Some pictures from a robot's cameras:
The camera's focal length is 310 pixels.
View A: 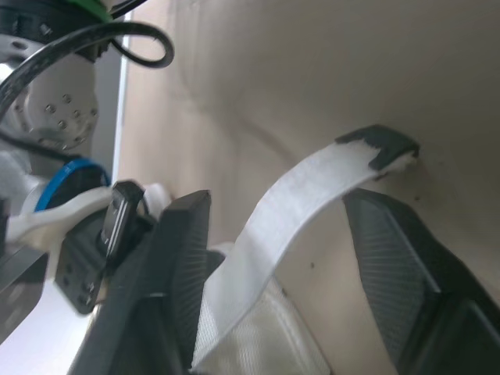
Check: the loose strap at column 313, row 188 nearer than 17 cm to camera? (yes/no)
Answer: Yes
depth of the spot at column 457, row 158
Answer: 7.6 cm
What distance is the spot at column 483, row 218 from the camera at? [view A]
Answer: 7.0 cm
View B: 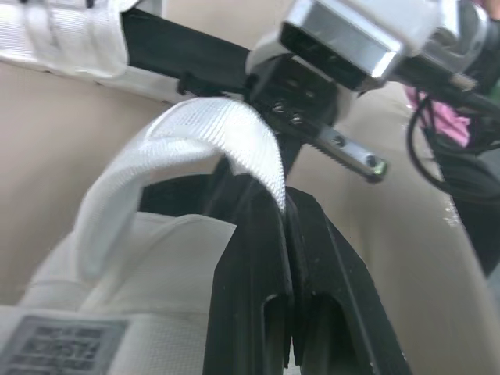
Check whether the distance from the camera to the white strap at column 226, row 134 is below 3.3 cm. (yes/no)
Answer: No
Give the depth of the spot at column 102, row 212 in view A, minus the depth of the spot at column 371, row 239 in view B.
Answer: -3.6 cm
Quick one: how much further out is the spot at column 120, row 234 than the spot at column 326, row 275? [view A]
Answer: 4.7 cm
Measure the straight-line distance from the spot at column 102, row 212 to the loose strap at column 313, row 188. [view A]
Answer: 13.4 cm
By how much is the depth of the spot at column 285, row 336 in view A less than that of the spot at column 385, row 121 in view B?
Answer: 21.4 cm
